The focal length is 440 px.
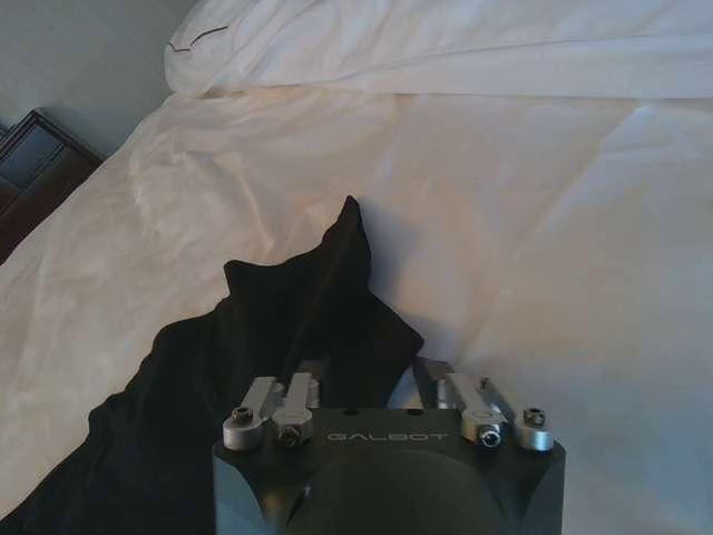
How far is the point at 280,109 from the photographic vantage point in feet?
1.927

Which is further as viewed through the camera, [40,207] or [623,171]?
[40,207]

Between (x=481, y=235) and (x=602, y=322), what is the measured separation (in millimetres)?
77

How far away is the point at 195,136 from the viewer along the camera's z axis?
672 millimetres

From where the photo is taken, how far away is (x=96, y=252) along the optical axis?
692 millimetres

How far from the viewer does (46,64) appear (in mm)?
2568

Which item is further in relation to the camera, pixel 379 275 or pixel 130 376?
pixel 130 376

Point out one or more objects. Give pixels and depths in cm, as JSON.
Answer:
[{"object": "T-shirt", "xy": [280, 347], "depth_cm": 27.8}]

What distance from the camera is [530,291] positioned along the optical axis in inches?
7.86

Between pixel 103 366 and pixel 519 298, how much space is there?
1.405 ft

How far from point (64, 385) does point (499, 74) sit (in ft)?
1.714

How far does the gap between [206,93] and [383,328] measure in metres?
0.815

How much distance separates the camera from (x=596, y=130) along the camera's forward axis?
225 mm

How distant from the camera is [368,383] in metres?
0.229

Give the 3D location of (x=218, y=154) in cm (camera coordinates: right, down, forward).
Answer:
(-17.3, -15.3, 57.0)

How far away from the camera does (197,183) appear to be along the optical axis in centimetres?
54.9

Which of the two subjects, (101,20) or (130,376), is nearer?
(130,376)

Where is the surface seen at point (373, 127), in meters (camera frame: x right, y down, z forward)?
(0.021, -0.134, 0.408)
